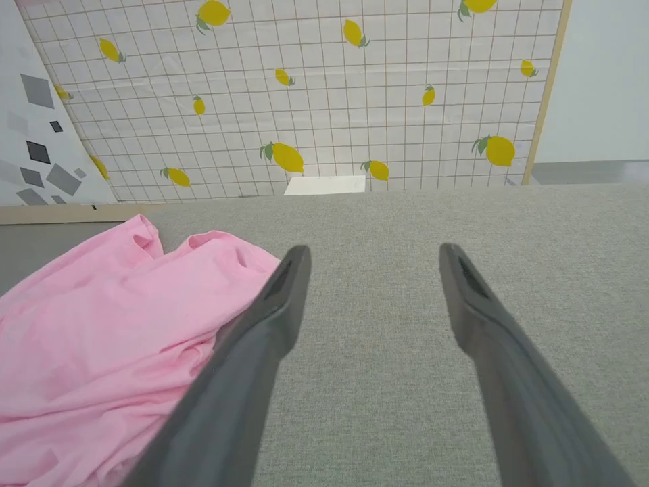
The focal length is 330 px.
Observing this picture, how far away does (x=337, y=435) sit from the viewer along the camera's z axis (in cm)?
20.0

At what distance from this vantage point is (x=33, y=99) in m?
0.914

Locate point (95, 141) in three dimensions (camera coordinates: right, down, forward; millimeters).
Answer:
(-654, -293, 983)

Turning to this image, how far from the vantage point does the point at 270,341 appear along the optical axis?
0.080m

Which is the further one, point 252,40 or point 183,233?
point 252,40

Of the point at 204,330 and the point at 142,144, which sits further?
the point at 142,144

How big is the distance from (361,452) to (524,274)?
198 mm

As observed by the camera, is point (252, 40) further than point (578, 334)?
Yes

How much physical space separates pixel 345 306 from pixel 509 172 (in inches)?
32.33

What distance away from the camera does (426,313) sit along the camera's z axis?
255mm

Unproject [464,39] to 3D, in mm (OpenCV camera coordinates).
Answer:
(317, -467, 694)

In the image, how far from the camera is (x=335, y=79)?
2.588ft

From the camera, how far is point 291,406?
219mm

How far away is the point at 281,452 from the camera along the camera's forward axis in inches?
7.83

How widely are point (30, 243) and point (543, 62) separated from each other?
1.625 meters

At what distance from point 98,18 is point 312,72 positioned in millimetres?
507

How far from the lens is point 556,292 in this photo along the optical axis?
0.251 metres
